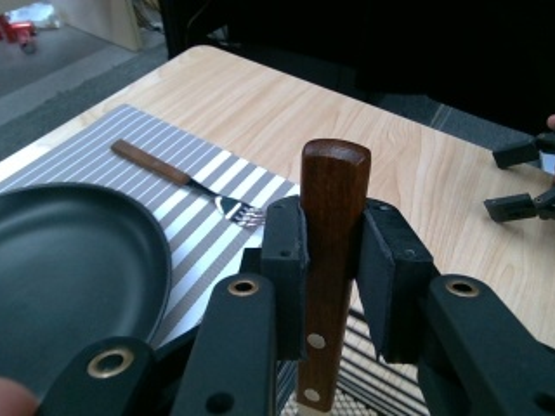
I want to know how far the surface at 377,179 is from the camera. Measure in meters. About 0.389 meters from the camera.
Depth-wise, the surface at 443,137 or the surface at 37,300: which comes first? The surface at 37,300 sits closer.
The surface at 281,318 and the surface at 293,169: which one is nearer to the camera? It looks like the surface at 281,318 is nearer.
